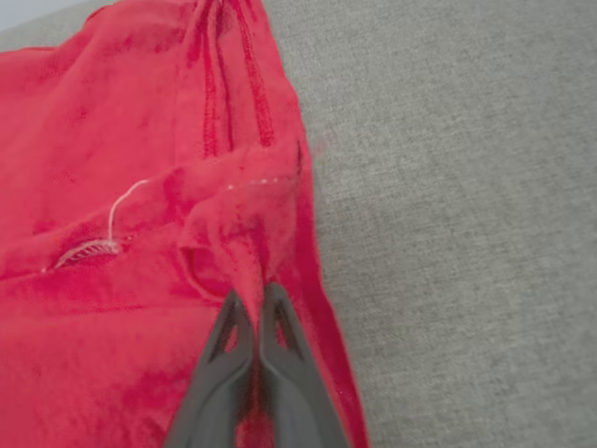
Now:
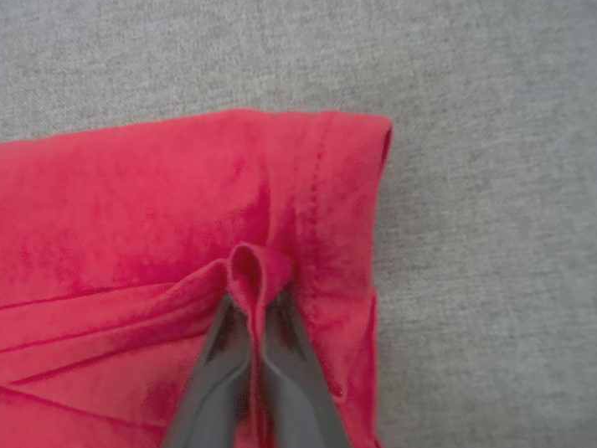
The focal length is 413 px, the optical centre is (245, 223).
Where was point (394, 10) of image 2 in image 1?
[400, 218]
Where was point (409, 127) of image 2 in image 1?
[430, 332]
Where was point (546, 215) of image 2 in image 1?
[573, 417]
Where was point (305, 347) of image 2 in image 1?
on the gripper
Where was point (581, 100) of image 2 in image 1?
[582, 298]
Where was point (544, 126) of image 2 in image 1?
[554, 326]
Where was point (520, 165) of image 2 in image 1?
[539, 366]
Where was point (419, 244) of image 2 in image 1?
out of view
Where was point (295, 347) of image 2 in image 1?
on the gripper
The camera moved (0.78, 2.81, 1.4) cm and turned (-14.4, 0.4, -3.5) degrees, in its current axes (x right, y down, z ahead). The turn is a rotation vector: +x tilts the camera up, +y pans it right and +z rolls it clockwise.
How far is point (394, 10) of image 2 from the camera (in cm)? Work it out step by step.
Match in image 1: (400, 218)
Lens distortion: small
Corrected for the turn = (400, 218) rotated by (14.4, -0.4, 3.5) degrees = (405, 122)
Disparity in y = 122 - 10 = 112 px
Pixels from centre = 122 - 223 = -101 px
Depth = (focal length × move down - pixels from centre × move ahead) / disparity = (413 × 2.81 - (-101) × 1.4) / 112 = (1160.53 - (-141.4)) / 112 = 1301.93 / 112 = 11.6 cm
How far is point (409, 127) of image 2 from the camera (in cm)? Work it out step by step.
Match in image 1: (430, 332)
Lens distortion: small
Corrected for the turn = (430, 332) rotated by (14.4, -0.4, 3.5) degrees = (416, 236)
Disparity in y = 236 - 127 = 109 px
Pixels from centre = 236 - 223 = 13 px
Depth = (focal length × move down - pixels from centre × move ahead) / disparity = (413 × 2.81 - 13 × 1.4) / 109 = (1160.53 - 18.2) / 109 = 1142.33 / 109 = 10.5 cm
